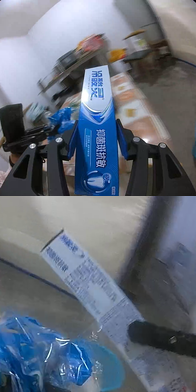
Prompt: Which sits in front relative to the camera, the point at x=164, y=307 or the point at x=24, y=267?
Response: The point at x=24, y=267

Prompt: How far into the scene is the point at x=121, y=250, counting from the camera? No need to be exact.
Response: About 1.5 metres

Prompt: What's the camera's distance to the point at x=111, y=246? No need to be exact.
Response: About 1.5 metres

